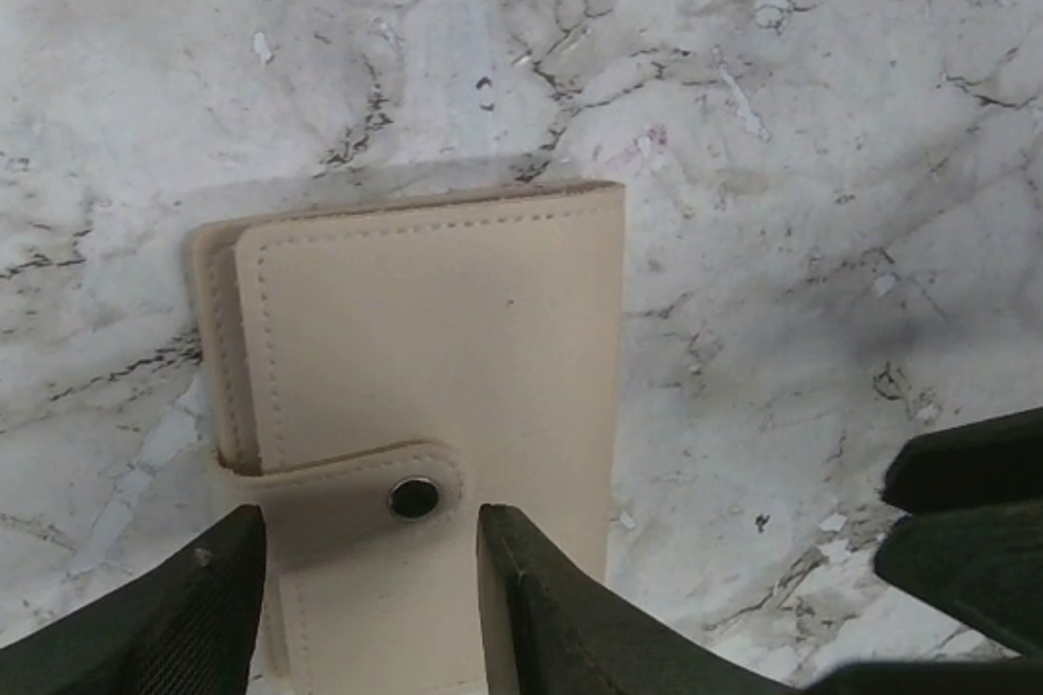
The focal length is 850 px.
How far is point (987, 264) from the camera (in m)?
0.208
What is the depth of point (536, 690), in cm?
8.7
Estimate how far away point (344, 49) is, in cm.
14.2
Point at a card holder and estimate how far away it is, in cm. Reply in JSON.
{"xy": [413, 321], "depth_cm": 14.9}
